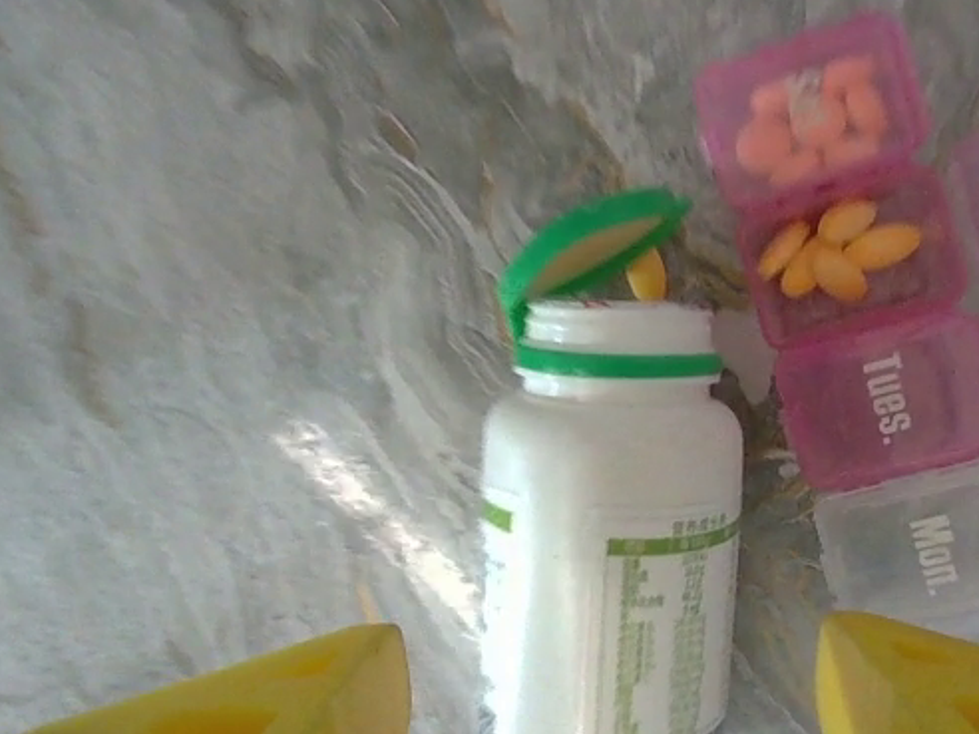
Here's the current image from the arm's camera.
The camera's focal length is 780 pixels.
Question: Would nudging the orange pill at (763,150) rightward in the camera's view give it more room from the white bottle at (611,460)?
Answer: yes

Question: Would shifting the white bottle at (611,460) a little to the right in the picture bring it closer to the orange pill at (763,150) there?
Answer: yes

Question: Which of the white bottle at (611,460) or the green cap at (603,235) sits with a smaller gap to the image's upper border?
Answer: the green cap

